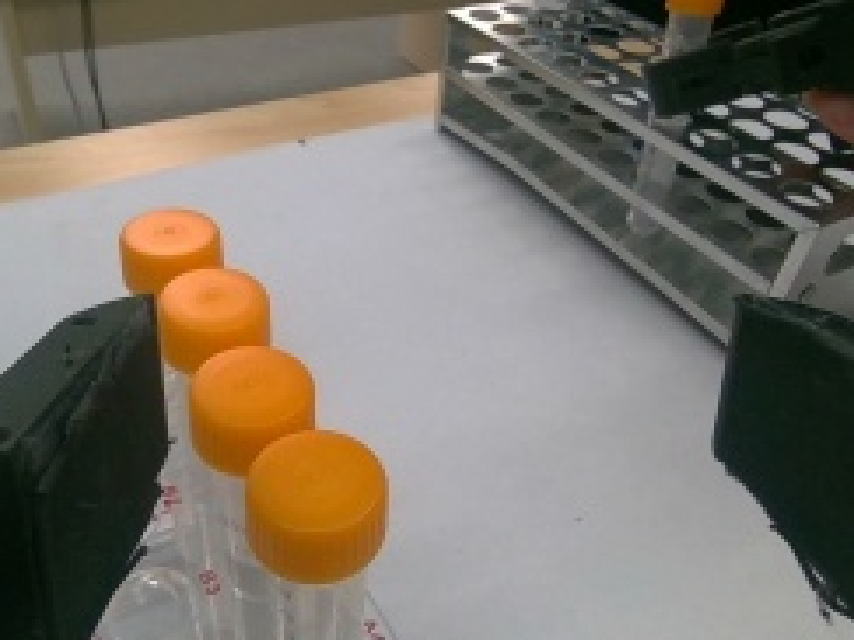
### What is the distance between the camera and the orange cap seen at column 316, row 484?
10.9 centimeters

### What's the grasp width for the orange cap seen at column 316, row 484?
2.0 centimeters

